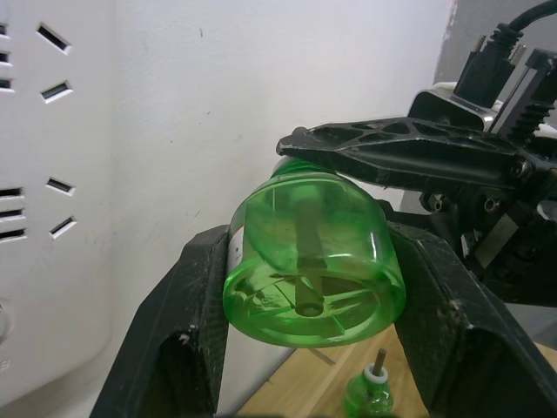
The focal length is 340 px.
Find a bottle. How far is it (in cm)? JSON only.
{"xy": [314, 280], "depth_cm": 7.0}
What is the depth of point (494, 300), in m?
0.063
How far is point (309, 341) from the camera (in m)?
0.083
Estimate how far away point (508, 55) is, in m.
0.128
